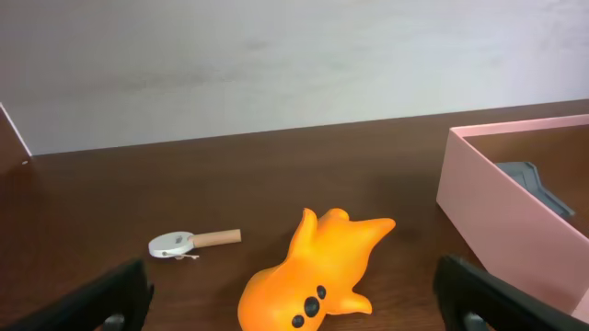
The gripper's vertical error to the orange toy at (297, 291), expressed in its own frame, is 10 cm down.
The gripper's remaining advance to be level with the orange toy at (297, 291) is 8 cm.
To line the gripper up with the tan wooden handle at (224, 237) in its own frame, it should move 8 cm to the left and 15 cm down.
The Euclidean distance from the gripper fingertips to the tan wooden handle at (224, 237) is 26 cm.
